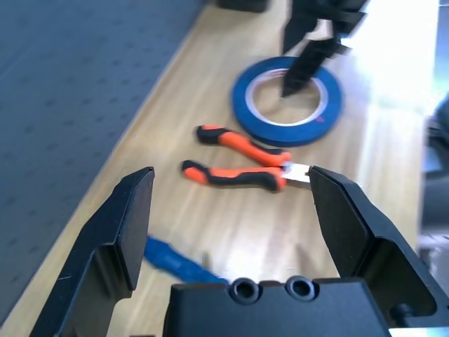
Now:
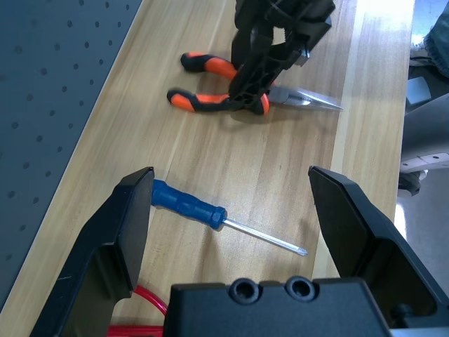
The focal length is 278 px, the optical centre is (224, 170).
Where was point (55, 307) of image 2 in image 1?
on the gripper
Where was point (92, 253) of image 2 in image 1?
on the gripper
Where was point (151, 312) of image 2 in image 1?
out of view
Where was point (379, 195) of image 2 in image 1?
hidden
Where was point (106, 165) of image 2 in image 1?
hidden
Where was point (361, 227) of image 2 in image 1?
on the gripper
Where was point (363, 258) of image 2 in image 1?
on the gripper
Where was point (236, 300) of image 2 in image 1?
on the gripper
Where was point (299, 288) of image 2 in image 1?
on the gripper
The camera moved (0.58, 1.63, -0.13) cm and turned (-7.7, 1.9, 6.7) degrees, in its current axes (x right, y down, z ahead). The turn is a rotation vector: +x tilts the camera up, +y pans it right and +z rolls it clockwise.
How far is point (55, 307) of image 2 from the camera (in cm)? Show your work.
Same point in image 1: it moves with the camera, so can't triangulate
Depth ≈ 6.2 cm
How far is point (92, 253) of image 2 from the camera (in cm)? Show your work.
Same point in image 1: it moves with the camera, so can't triangulate
Depth ≈ 7.5 cm
